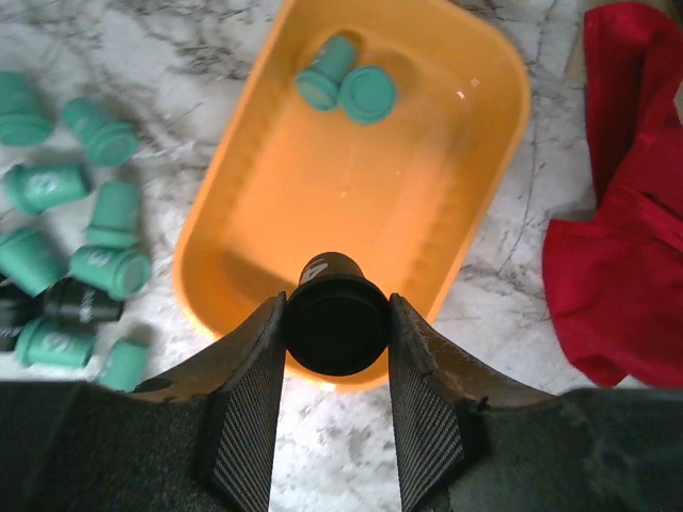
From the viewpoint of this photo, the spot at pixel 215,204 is 0.27m away.
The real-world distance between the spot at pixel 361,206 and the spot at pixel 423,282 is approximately 0.07m.
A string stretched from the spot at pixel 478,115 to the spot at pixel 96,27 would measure 0.28m.
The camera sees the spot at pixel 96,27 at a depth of 0.30m.
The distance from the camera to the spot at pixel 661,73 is 0.29m.
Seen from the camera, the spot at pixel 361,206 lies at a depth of 0.32m.
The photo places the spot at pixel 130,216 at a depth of 0.29m.
